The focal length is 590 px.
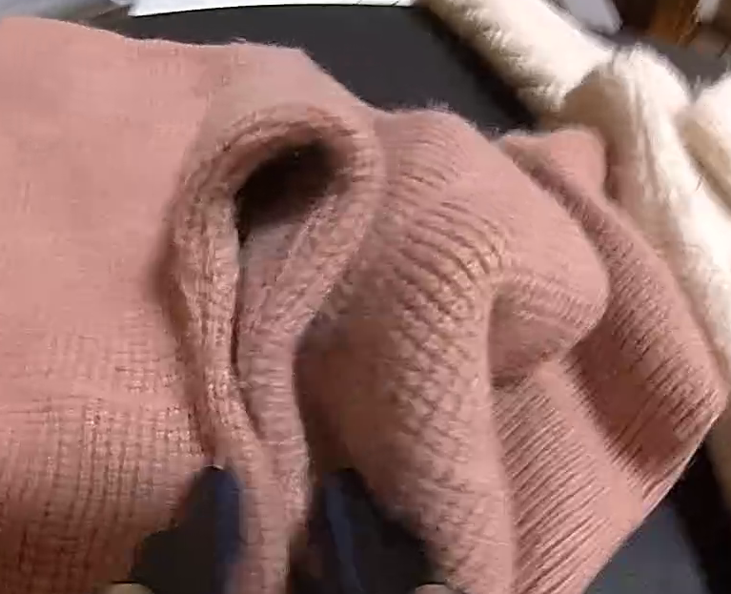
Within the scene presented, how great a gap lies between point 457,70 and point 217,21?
0.12 meters

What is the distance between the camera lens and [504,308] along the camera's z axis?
10.8 cm

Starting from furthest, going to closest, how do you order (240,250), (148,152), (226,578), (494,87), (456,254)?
(494,87)
(148,152)
(240,250)
(456,254)
(226,578)

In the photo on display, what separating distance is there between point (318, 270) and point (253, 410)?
0.100 feet

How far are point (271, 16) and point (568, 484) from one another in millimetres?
265

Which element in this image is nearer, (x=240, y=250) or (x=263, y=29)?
(x=240, y=250)

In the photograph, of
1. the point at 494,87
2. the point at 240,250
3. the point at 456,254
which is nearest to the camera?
the point at 456,254

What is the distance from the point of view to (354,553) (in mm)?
85

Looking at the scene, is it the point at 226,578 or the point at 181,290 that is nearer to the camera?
the point at 226,578

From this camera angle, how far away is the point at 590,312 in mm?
120

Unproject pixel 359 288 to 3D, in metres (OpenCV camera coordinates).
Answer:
(-0.001, -0.002, 0.110)

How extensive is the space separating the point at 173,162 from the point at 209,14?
0.15 m

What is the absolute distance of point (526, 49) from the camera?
231 millimetres

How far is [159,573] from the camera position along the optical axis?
0.07m

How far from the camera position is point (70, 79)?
202 mm

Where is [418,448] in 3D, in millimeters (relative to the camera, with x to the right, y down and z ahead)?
(9, 25, 96)

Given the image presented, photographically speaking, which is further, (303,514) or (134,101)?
(134,101)

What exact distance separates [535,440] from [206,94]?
0.16 m

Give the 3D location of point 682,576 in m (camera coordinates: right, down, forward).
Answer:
(0.084, 0.068, 0.122)

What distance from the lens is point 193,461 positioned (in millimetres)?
109

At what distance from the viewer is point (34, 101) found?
192mm

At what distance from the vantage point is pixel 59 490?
0.330ft

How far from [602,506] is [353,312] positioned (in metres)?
0.07
